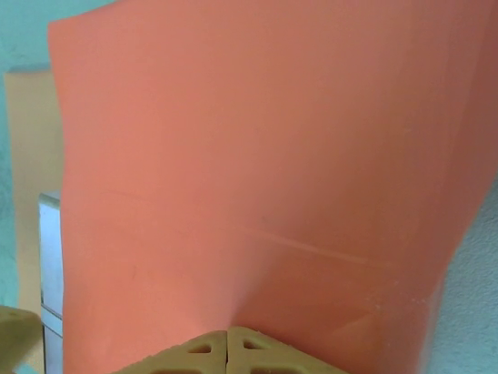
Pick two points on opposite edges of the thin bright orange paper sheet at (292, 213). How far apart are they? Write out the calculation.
Physical span ≈ 14.4 cm
Opposite edges: (61, 213), (474, 213)
Apparent span = 474 - 61 = 413 px
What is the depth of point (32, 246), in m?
0.335
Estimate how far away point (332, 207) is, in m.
0.086
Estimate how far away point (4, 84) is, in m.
0.331
